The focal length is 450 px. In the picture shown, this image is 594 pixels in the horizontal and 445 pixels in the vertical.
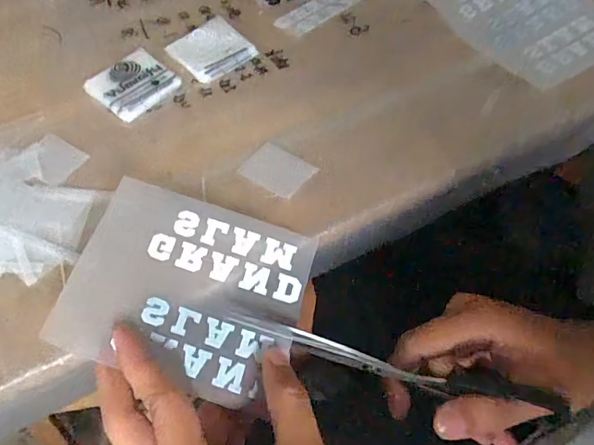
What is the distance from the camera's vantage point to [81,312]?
0.225 meters

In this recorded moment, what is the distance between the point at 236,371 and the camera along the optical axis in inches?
9.25

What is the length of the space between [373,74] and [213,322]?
237 mm

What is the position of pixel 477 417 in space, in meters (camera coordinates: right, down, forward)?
(0.090, 0.098, 0.234)

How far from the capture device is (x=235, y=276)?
254 mm

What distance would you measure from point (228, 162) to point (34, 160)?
0.136 meters

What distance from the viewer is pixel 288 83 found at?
35.4cm

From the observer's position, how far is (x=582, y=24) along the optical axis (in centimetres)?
38.9

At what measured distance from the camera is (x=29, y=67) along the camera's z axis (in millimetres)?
359

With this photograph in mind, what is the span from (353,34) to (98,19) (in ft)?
0.747

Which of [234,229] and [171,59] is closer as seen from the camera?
[234,229]

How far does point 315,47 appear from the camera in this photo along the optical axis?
1.243ft

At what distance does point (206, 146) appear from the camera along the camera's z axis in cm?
31.3

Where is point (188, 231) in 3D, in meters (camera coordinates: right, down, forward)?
(-0.063, 0.005, 0.258)

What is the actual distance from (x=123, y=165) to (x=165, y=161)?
2.8 centimetres

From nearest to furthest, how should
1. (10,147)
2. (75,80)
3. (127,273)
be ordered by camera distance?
(127,273), (10,147), (75,80)

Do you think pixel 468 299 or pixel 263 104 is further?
pixel 263 104

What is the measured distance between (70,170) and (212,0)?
21.8 centimetres

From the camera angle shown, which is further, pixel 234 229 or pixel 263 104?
pixel 263 104

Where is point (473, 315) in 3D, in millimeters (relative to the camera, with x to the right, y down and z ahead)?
(103, 55, 272)

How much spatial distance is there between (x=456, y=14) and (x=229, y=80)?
20.6 cm

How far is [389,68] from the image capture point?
369 millimetres

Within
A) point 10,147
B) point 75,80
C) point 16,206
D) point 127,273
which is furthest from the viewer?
point 75,80
